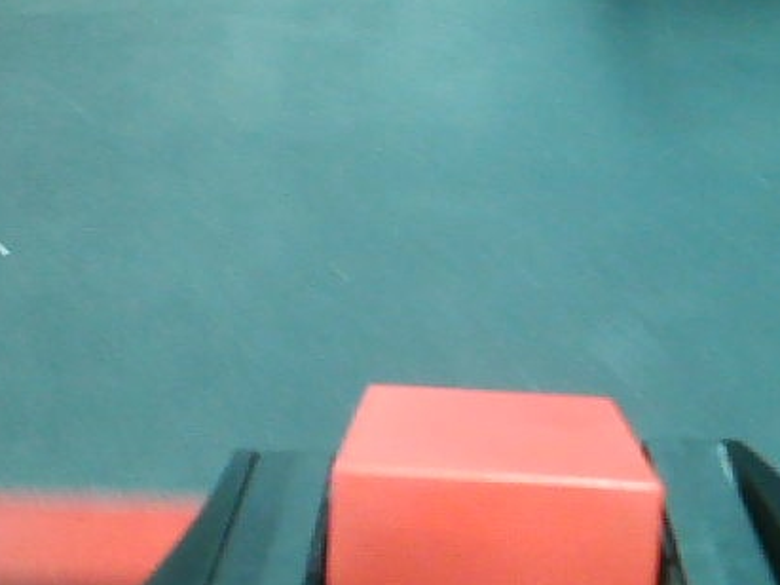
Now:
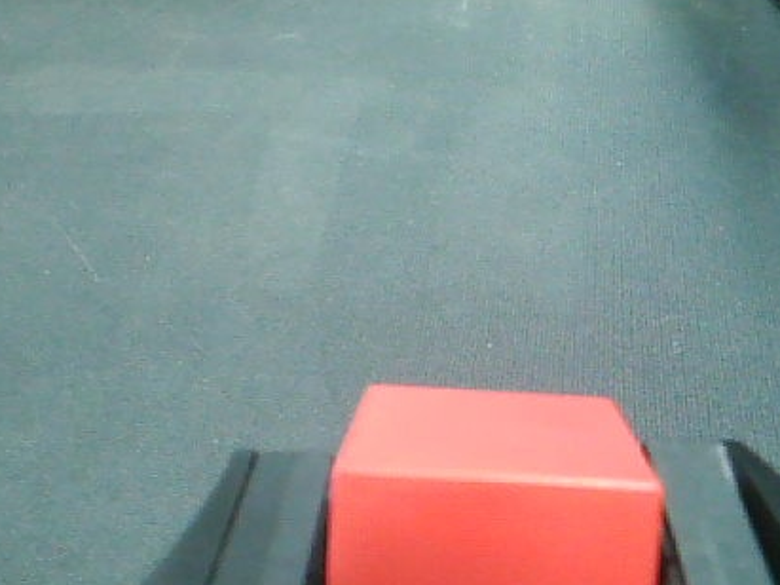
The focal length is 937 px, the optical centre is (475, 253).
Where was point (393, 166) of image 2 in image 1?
[333, 41]
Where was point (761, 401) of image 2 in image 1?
[625, 179]
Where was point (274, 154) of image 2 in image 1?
[231, 36]
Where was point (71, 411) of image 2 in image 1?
[92, 207]
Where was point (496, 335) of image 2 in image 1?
[423, 148]
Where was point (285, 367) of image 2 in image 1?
[259, 174]
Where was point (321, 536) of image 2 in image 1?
on the gripper
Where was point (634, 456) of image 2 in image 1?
on the gripper
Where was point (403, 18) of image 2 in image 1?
out of view
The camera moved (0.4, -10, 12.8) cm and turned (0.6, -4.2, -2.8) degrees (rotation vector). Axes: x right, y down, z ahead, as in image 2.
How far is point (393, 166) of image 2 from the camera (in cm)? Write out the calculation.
Match in image 1: (333, 41)
Lens distortion: small
Without the rotation = (333, 41) rotated by (-0.6, 4.2, 2.8) degrees = (413, 48)
Shift in y = 48 - 166 = -118 px
Pixels from centre = 48 - 253 = -205 px
Depth = (focal length · move down - pixels from centre · move ahead) / shift = (937 · (-10) - (-205) · 12.8) / (-118) = (-9370 - (-2624)) / (-118) = -6746 / (-118) = 57.2 cm
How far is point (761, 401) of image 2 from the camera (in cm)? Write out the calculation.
Match in image 1: (625, 179)
Lens distortion: small
Without the rotation = (625, 179) rotated by (-0.6, 4.2, 2.8) degrees = (700, 197)
Shift in y = 197 - 401 = -204 px
Pixels from centre = 197 - 253 = -56 px
Depth = (focal length · move down - pixels from centre · move ahead) / shift = (937 · (-10) - (-56) · 12.8) / (-204) = (-9370 - (-716.8)) / (-204) = -8653.2 / (-204) = 42.4 cm
